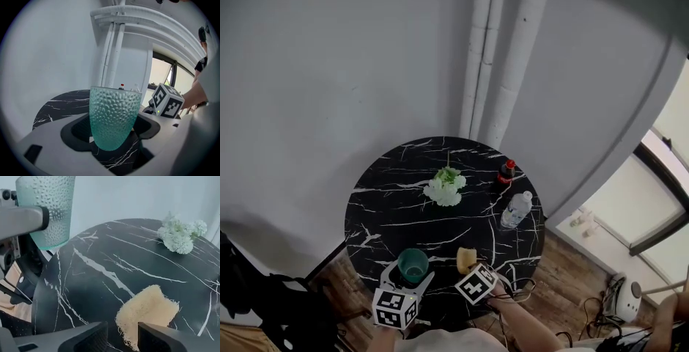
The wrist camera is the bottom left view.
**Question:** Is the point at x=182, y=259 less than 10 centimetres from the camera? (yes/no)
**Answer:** No.

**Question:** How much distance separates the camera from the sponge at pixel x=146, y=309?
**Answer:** 10.2 centimetres.

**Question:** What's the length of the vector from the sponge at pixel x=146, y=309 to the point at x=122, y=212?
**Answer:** 73.5 centimetres.

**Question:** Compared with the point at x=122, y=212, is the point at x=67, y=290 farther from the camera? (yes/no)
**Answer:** No.

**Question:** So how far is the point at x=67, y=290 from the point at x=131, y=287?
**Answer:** 14.5 centimetres.

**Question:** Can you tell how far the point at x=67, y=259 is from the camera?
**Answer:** 27.1 centimetres.

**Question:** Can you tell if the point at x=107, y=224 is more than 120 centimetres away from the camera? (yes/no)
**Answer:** No.

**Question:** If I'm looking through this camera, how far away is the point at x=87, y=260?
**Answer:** 24.6 centimetres.

